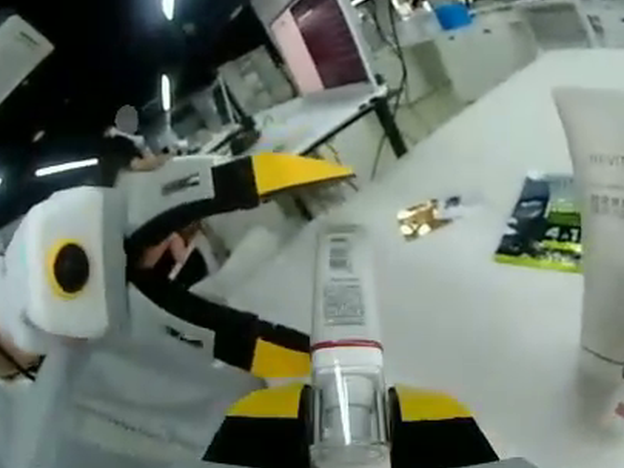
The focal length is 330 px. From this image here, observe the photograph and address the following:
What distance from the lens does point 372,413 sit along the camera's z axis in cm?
9.7

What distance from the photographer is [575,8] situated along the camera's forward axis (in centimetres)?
96.0

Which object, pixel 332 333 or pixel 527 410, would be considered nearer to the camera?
pixel 332 333

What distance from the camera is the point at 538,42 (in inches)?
52.83

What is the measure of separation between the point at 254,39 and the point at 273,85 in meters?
0.880

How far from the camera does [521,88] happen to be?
0.581m

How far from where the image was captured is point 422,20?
2555 mm

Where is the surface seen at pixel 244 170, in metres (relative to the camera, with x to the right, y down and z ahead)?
(-0.032, -0.030, 0.149)

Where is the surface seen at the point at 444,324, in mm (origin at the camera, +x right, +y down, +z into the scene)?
(114, 79, 261)

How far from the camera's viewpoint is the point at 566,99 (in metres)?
0.086

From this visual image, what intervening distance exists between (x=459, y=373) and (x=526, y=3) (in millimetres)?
2094

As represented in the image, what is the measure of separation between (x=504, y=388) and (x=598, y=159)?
0.174 m

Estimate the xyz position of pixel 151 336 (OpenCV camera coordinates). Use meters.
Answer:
(-0.095, 0.058, 0.168)

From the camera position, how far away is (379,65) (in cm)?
331.6

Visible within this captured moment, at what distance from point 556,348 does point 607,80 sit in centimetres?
64.2

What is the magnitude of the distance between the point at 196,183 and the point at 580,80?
0.771 meters

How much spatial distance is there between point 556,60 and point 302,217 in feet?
4.971

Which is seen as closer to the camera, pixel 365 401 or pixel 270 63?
pixel 365 401

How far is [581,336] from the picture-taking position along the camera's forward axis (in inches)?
5.60

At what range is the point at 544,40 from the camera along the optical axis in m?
1.296

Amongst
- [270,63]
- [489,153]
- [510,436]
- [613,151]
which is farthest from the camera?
[270,63]

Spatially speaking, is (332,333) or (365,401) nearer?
(365,401)

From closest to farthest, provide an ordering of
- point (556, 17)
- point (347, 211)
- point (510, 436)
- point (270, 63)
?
point (510, 436) < point (347, 211) < point (556, 17) < point (270, 63)
